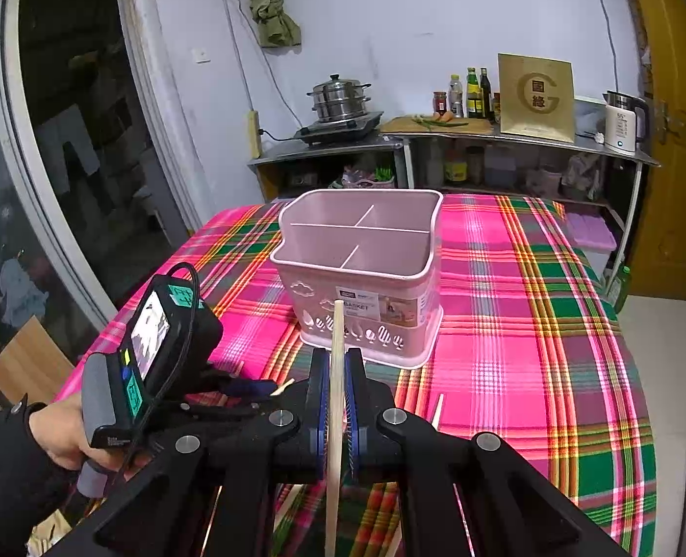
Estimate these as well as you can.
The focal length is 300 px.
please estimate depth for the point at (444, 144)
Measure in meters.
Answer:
About 1.266 meters
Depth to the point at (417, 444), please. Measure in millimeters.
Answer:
About 66 millimeters
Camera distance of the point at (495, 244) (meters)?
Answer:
About 0.407 meters
